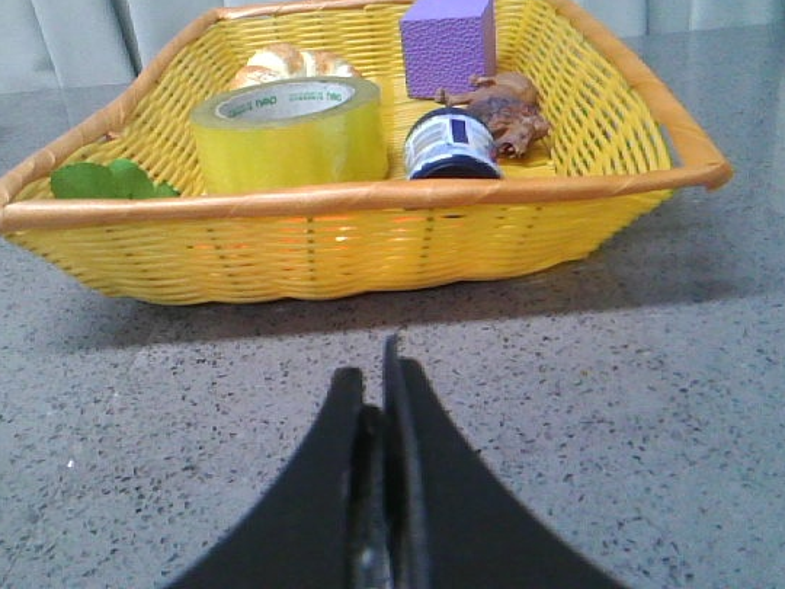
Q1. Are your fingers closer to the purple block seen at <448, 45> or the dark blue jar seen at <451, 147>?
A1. The dark blue jar

